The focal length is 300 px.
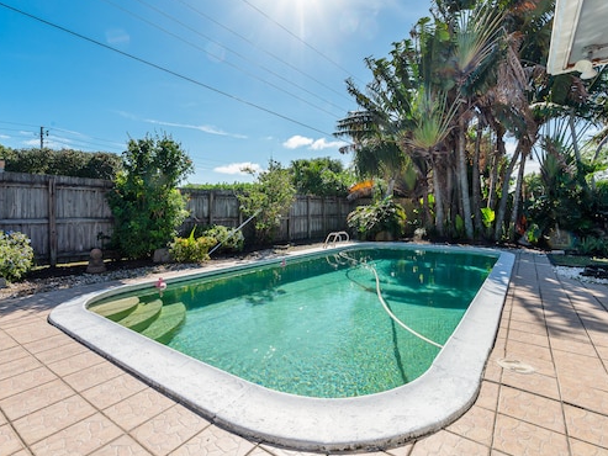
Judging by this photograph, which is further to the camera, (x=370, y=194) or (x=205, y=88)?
(x=370, y=194)

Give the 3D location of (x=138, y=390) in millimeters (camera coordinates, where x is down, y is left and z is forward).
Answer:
(1231, 1255, 2422)

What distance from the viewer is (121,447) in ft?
5.94

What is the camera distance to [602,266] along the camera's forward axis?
6.29 m

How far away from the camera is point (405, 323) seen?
4474mm

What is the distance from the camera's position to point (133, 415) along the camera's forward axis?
2.10 metres

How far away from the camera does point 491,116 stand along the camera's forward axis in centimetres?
1074

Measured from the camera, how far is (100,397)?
2322mm

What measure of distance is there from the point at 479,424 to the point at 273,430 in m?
1.28

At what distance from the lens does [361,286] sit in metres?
6.50

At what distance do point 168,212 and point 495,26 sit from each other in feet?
39.9

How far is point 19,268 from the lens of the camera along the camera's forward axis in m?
5.55

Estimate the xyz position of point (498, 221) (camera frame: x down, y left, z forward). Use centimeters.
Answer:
(-28, -753, 1135)

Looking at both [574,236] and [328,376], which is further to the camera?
[574,236]

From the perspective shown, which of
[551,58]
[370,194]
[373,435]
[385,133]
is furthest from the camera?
[370,194]

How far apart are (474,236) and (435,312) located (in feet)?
27.1

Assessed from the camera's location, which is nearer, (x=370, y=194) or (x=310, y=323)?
(x=310, y=323)

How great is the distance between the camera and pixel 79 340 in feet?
11.0

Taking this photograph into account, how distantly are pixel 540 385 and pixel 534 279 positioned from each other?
4521mm

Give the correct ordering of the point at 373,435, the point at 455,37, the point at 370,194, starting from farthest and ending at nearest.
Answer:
1. the point at 370,194
2. the point at 455,37
3. the point at 373,435

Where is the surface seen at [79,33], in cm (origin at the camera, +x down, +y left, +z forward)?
(-491, 565, 768)

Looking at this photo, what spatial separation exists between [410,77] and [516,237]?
7721 millimetres

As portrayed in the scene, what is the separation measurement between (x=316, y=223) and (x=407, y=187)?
16.5 ft
